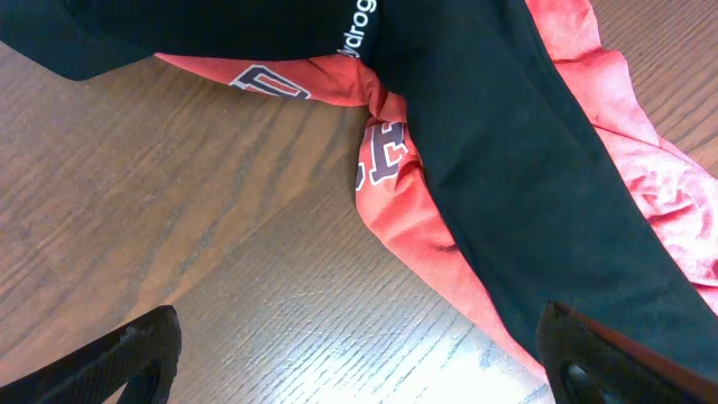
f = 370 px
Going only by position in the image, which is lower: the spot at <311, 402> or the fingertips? The spot at <311, 402>.
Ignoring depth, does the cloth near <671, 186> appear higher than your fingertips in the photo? Yes.
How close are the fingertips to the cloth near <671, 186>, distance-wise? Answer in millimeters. Approximately 271mm.
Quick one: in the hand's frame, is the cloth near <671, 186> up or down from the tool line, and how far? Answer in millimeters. Down by 24mm.
